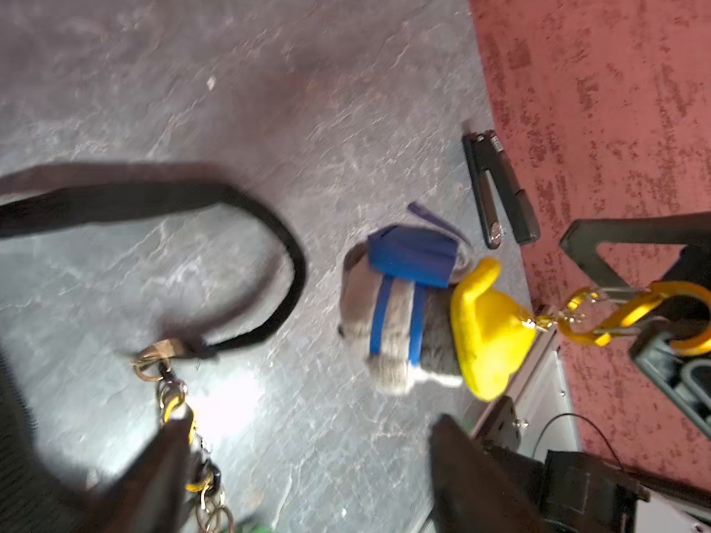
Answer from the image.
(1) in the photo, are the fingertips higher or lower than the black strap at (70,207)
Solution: Lower.
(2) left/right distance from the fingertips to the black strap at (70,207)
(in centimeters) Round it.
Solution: 13 centimeters left.
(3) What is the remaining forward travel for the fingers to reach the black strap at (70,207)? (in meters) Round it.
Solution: About 0.14 meters.
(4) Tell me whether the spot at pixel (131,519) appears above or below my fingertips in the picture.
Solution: Below.
